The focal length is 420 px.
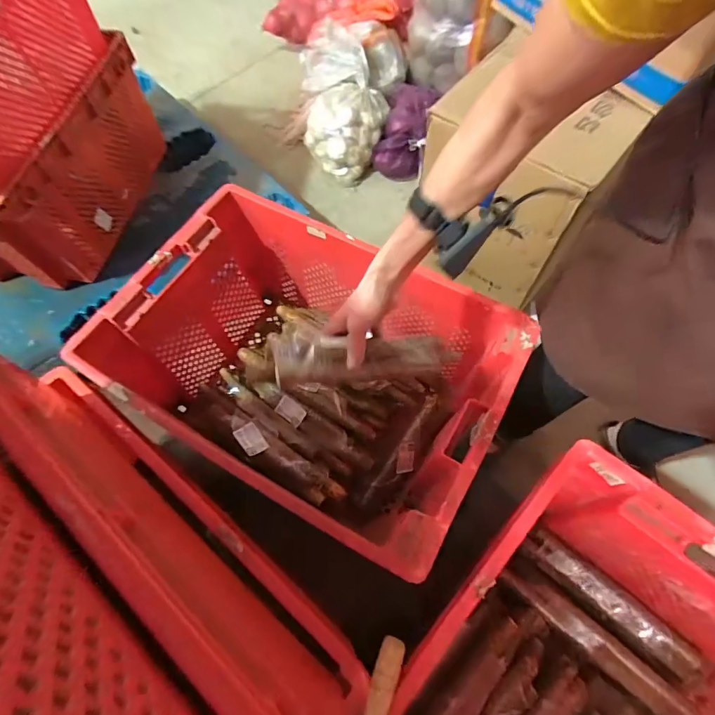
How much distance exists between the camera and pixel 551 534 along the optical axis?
694mm

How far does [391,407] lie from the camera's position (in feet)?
2.79

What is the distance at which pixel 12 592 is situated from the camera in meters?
0.19

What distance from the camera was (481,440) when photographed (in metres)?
0.56

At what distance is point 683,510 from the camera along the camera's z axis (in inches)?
19.95

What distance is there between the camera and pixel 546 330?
0.58 meters

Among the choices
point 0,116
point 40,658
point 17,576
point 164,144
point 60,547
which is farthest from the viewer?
point 164,144

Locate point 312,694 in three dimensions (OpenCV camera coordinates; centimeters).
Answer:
(-5.1, 39.0, 48.0)

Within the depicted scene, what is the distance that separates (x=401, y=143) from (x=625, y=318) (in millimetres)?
1040

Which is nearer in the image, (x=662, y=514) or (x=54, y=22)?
(x=662, y=514)

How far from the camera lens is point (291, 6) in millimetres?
1579

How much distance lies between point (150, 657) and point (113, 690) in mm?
37

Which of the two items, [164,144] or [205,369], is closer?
[205,369]

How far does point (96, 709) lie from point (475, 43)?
1.62 meters

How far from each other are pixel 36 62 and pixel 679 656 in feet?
5.25

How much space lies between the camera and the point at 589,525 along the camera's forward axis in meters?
0.61

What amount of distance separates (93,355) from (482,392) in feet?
2.68

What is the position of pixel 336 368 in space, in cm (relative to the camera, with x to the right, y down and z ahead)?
(-2.7, 1.4, 54.6)

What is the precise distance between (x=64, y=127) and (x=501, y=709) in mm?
1385

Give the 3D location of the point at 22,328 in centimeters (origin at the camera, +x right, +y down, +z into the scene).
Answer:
(-87.0, -7.6, 108.2)

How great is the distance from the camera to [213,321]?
860 mm

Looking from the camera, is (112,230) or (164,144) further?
(164,144)

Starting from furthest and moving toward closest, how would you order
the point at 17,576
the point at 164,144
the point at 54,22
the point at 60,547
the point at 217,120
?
the point at 217,120, the point at 164,144, the point at 54,22, the point at 60,547, the point at 17,576
